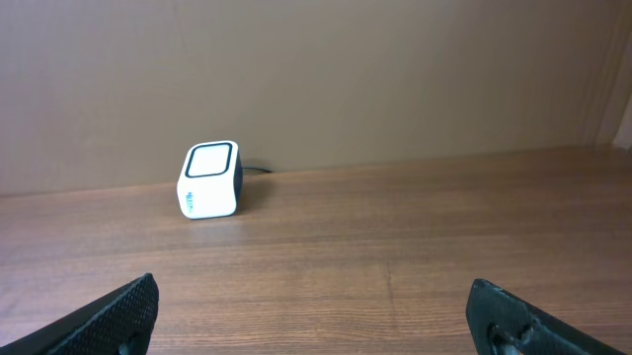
The camera sees the spot at pixel (x=567, y=95) at a depth of 22.4 in.
Of the spot at pixel (x=430, y=222) and the spot at pixel (x=551, y=274), the lower depth value goes to the spot at pixel (x=551, y=274).
The spot at pixel (x=291, y=248) has a depth from the camera of 16.6 in.
